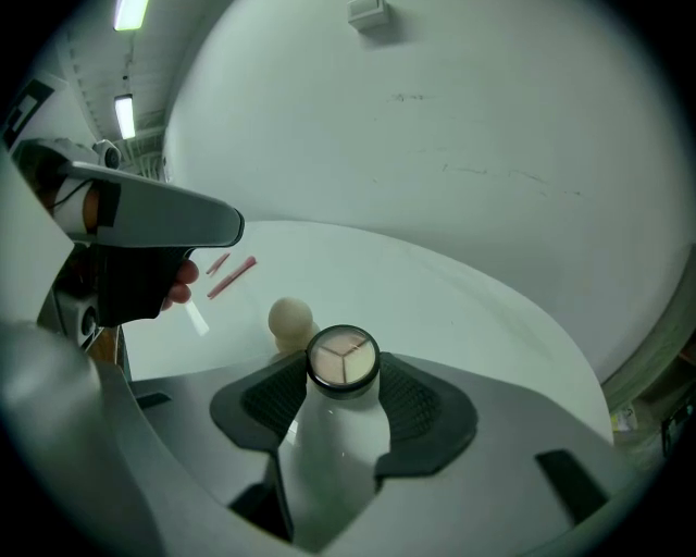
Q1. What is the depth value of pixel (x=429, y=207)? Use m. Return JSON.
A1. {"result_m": 0.329}

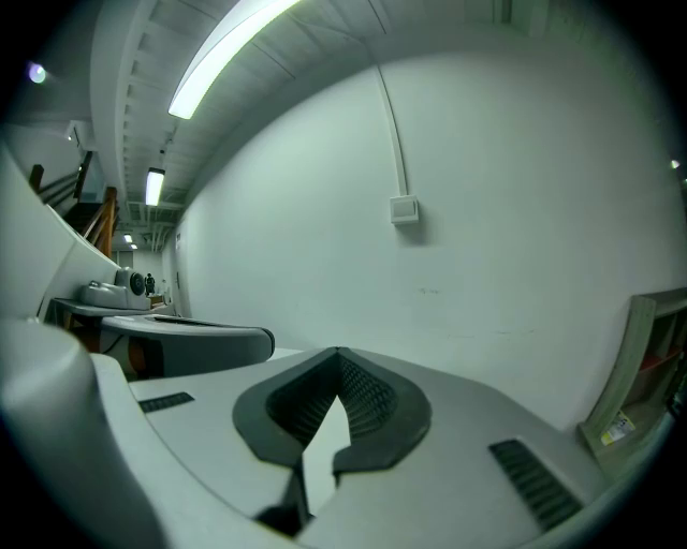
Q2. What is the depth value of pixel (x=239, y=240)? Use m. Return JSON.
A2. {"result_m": 1.032}

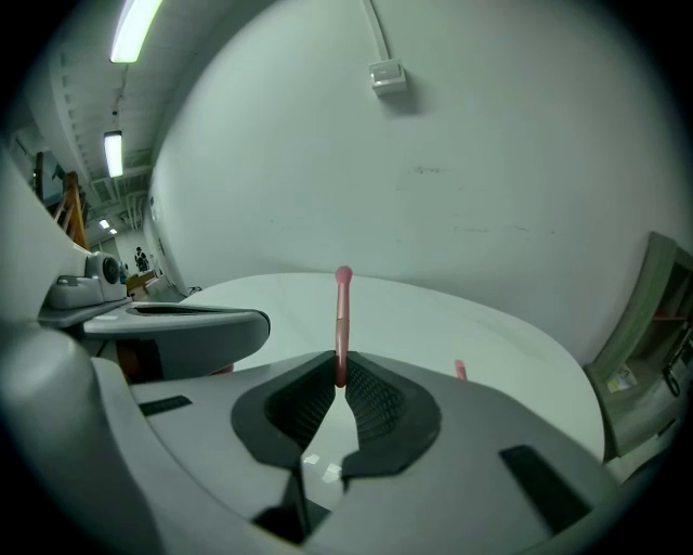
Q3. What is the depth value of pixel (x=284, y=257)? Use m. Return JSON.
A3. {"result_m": 0.696}

